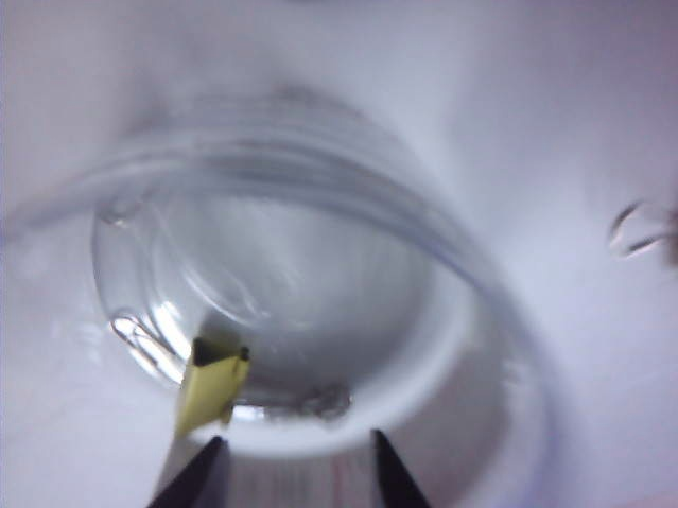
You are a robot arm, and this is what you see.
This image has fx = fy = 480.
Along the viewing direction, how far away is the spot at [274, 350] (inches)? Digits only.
5.4
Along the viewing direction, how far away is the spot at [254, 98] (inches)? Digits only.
4.3
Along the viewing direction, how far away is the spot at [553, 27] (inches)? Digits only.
4.2
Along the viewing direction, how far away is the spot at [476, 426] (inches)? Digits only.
6.0
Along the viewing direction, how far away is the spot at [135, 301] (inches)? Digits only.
5.1
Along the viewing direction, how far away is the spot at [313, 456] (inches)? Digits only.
6.1
